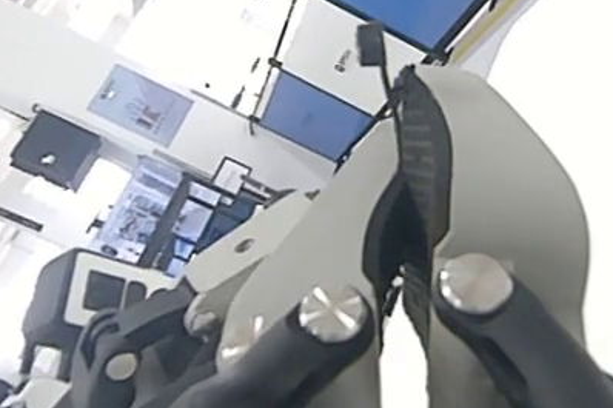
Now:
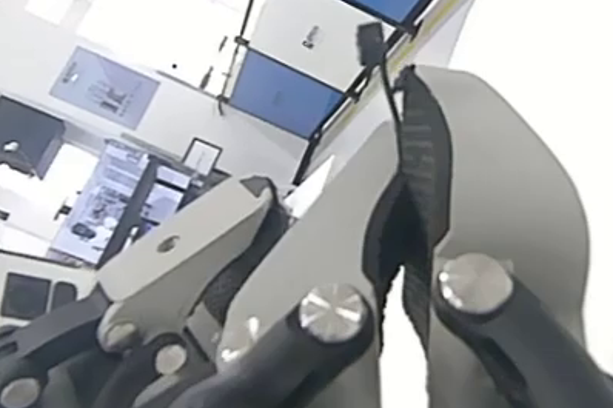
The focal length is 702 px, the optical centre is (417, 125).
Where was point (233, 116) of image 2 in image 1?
[263, 136]
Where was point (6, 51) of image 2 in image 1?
[48, 66]
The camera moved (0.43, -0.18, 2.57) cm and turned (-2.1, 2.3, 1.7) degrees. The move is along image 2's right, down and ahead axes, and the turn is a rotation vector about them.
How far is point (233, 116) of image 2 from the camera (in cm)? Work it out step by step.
In image 1: (263, 136)
Lens distortion: small
With the camera's turn undone = (263, 136) rotated by (2.1, -2.3, -1.7) degrees = (233, 115)
Parallax in y = 115 − 116 = -1 px, too small to triangulate
Depth by eye ≈ 550.9 cm
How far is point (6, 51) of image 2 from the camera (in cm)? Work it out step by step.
In image 1: (48, 66)
Lens distortion: too large to triangulate
Depth by eye ≈ 493.5 cm
